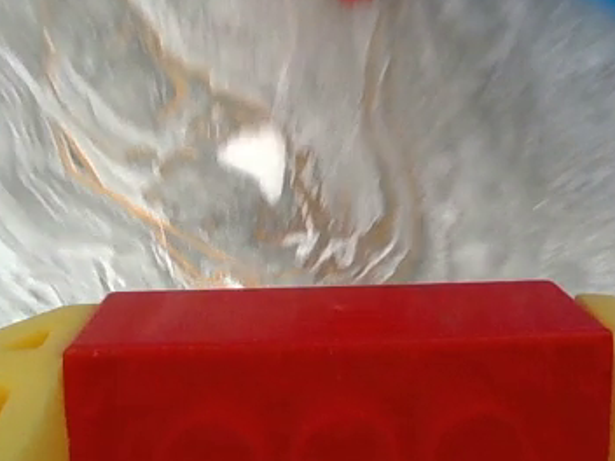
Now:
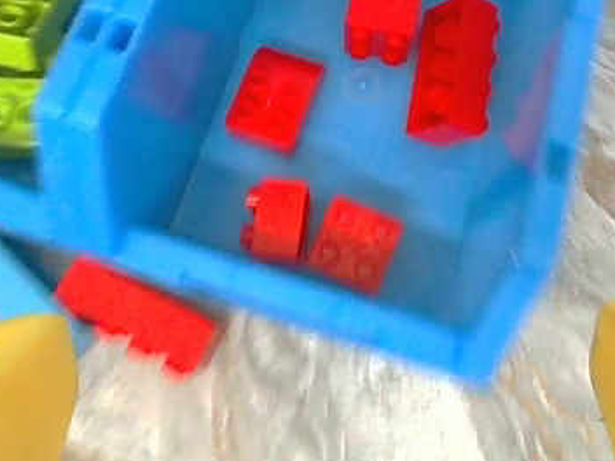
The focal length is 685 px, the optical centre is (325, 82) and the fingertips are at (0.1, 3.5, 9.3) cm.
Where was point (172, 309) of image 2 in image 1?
out of view
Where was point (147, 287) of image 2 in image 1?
out of view
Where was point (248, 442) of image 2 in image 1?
[409, 106]
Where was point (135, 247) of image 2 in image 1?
out of view
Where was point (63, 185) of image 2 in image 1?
out of view
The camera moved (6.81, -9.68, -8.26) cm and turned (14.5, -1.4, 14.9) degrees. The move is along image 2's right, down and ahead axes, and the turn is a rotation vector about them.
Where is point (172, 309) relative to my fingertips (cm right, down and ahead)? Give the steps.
Match in image 1: out of view, so can't triangulate
Depth by eye ≈ 26.5 cm
Right of the camera = (x - centre x) * depth / focal length = (172 - 325) * 26.5 / 685 = -5.9 cm
Down from the camera = (y - centre y) * depth / focal length = (309 - 82) * 26.5 / 685 = 8.8 cm
From the fingertips = (right, down, depth) - fingertips = (-5.9, 8.8, 26.5) - (0.1, 3.5, 9.3) = (-6.0, 5.3, 17.2) cm
Would the fingertips close on that exact spot? no
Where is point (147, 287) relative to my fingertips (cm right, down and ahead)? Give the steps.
Match in image 1: out of view, so can't triangulate
Depth by eye ≈ 27.1 cm
Right of the camera = (x - centre x) * depth / focal length = (147 - 325) * 27.1 / 685 = -7.0 cm
Down from the camera = (y - centre y) * depth / focal length = (287 - 82) * 27.1 / 685 = 8.1 cm
From the fingertips = (right, down, depth) - fingertips = (-7.0, 8.1, 27.1) - (0.1, 3.5, 9.3) = (-7.1, 4.6, 17.8) cm
Would the fingertips close on that exact spot? no
